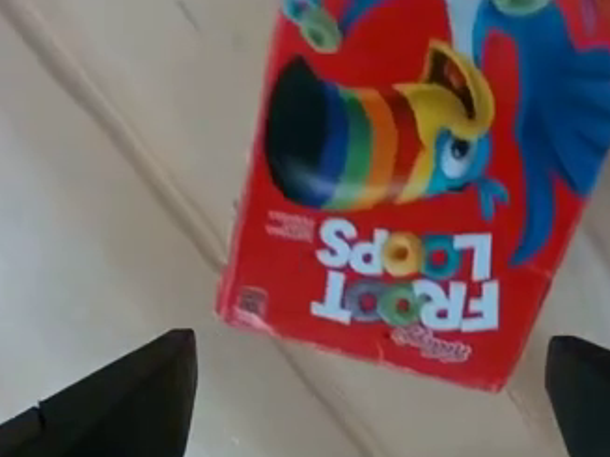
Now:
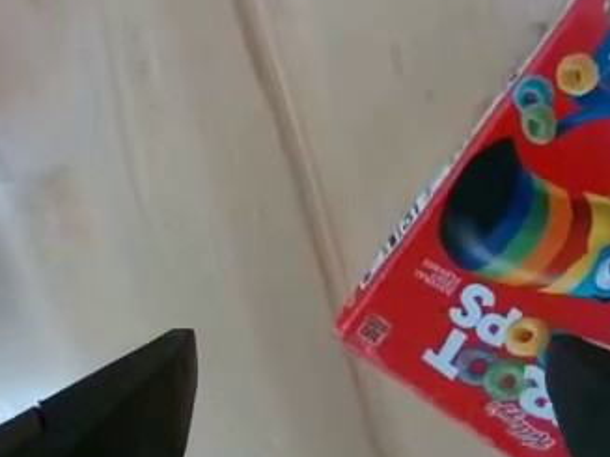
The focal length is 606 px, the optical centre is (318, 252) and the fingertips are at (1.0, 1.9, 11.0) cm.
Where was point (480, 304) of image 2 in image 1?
[343, 238]
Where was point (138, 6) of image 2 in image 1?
out of view
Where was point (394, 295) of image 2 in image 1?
[256, 260]
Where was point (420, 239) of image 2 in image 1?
[257, 194]
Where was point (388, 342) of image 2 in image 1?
[271, 309]
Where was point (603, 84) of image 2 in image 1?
out of view
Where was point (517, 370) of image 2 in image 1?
[406, 290]
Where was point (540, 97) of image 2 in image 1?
[310, 3]
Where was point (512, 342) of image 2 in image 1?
[390, 264]
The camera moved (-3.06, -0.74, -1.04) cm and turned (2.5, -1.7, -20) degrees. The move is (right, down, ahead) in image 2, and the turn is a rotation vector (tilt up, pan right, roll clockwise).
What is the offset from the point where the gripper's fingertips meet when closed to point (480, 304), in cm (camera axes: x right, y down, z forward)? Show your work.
In image 1: (343, 238)
Lens distortion: small
Without the rotation = (343, 238) rotated by (-2.5, 1.7, 20) degrees = (359, 276)
Parallax in x = 359 − 480 = -121 px
Pixels from centre = 359 − 318 = 41 px
Depth = (focal length × move right − pixels from centre × move ahead) / parallax = (606 × (-3.06) − 41 × (-1.04)) / (-121) = (-1854.36 − (-42.64)) / (-121) = -1811.72 / (-121) = 15.0 cm
Right of the camera = (x − centre x) × depth / focal length = (480 − 318) × 15.0 / 606 = 4.0 cm
Down from the camera = (y − centre y) × depth / focal length = (304 − 252) × 15.0 / 606 = 1.3 cm
Offset = (right, down, depth) − fingertips = (4.0, 1.3, 15.0) − (1.0, 1.9, 11.0) = (3.0, -0.6, 4.0) cm
If I closed now, would that point be between the fingertips? no
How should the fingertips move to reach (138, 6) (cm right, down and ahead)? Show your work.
In image 1: out of view, so can't triangulate
Depth ≈ 19.1 cm
Right of the camera = (x − centre x) × depth / focal length = (138 − 318) × 19.1 / 606 = -5.7 cm
Down from the camera = (y − centre y) × depth / focal length = (6 − 252) × 19.1 / 606 = -7.8 cm
Offset = (right, down, depth) − fingertips = (-5.7, -7.8, 19.1) − (1.0, 1.9, 11.0) = (-6.7, -9.7, 8.1) cm
If I closed now, would that point be between the fingertips? no
